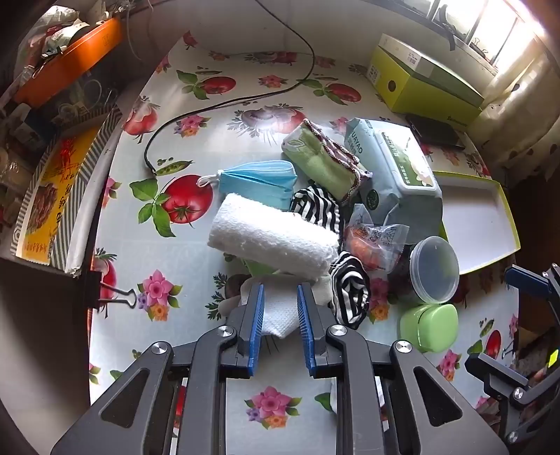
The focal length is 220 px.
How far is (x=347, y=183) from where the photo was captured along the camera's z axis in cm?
22.2

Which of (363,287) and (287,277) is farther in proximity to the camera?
(363,287)

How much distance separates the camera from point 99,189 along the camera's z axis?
26.1 centimetres

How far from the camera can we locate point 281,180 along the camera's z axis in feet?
0.75

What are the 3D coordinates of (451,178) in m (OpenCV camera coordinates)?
(0.286, -0.093, 0.261)

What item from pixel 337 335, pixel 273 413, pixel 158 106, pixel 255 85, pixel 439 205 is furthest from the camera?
pixel 255 85

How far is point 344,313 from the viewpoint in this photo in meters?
0.19

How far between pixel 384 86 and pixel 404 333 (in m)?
0.45

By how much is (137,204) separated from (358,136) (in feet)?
0.98

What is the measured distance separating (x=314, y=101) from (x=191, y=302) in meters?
0.36

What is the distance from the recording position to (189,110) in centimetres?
29.8

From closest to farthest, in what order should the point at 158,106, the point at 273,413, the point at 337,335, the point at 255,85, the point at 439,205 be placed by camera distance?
the point at 337,335 → the point at 273,413 → the point at 439,205 → the point at 158,106 → the point at 255,85

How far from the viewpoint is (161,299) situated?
206 mm

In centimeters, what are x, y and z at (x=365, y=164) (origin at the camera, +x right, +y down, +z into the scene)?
(10.3, -8.4, 23.3)

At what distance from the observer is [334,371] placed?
2.60 inches

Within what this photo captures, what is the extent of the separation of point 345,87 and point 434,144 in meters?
0.21

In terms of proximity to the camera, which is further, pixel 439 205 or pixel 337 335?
pixel 439 205

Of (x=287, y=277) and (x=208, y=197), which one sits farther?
(x=208, y=197)

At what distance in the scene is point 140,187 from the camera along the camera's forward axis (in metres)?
0.25

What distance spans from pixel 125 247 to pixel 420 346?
0.35 meters

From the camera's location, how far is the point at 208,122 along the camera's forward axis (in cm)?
28.9

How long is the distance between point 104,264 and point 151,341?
11.8 centimetres

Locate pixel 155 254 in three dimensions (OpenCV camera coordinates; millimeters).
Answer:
(-144, 23, 221)
